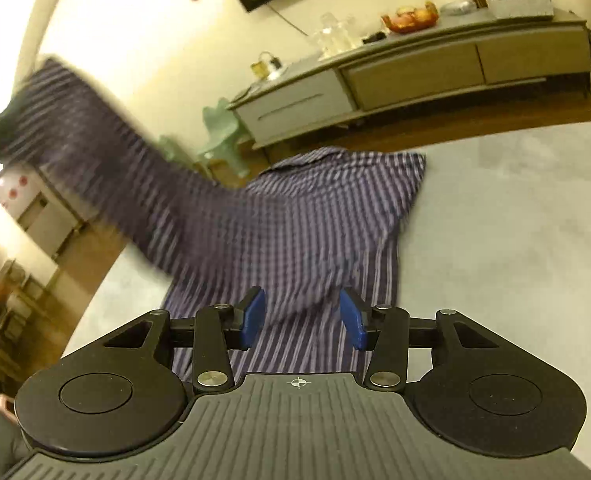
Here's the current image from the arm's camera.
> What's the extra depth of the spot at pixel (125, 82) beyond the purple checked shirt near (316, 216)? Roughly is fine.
151 centimeters
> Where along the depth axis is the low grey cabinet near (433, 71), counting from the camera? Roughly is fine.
94 centimeters
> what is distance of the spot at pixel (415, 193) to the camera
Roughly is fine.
32 centimeters
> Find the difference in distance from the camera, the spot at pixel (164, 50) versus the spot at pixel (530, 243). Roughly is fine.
138 centimeters
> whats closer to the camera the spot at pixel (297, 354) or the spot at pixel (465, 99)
The spot at pixel (297, 354)
